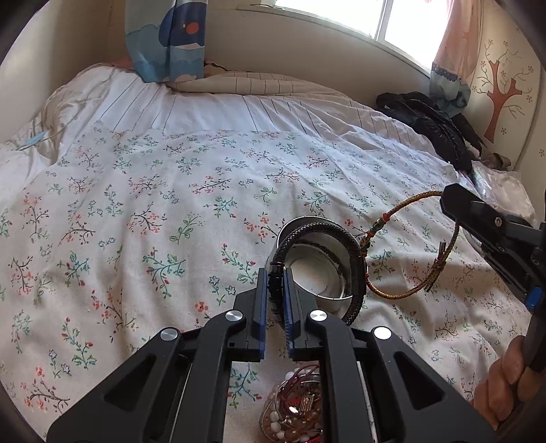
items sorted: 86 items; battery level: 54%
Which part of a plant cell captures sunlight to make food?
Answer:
The chloroplast
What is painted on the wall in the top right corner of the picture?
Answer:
A reddish-brown tree
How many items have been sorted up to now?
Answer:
So far, 86 items have been sorted.
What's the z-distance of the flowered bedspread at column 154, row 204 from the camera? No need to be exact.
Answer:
approximately 241 millimetres
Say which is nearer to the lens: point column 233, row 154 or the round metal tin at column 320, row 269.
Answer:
the round metal tin at column 320, row 269
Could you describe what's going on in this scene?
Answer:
A dark gripper reaches over a bed covered in a pale sheet with a small flower print, and a hand is visible at the right edge. A shiny round container, a dark ring and a curved brown band are near the gripper, with a bundle of beads or bangles below. Behind the bed are a window, patterned curtains and a tree painted on the wall.
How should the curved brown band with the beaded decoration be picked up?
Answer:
Gently, without pulling on the beads
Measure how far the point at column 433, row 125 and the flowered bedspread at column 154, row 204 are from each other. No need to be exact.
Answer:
approximately 1066 millimetres
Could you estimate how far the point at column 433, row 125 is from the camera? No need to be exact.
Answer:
approximately 665 millimetres
